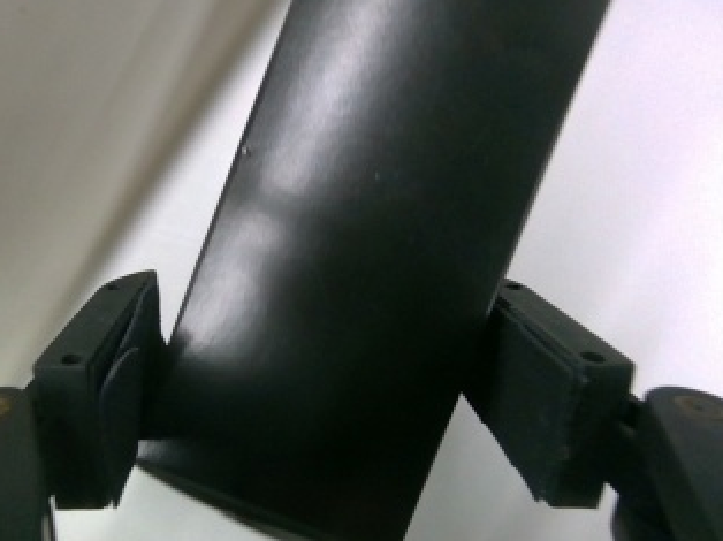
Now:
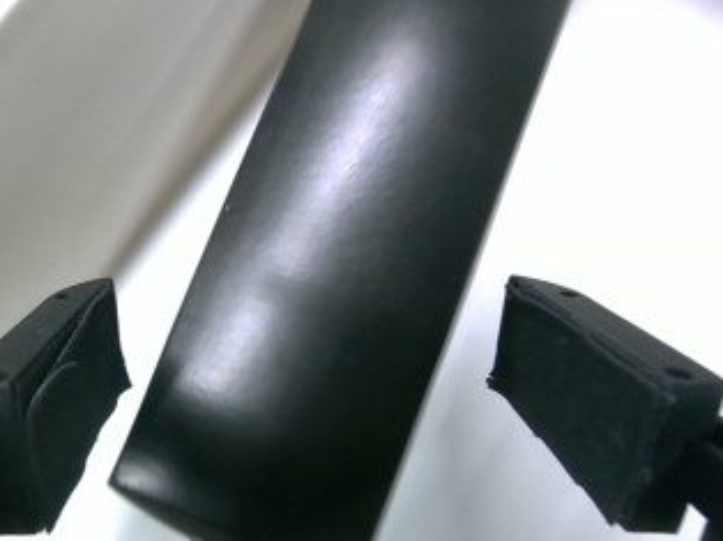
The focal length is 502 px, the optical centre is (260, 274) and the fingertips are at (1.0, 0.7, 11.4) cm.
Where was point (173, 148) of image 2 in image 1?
[169, 94]
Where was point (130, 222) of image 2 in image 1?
[125, 182]
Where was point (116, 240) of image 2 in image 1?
[111, 203]
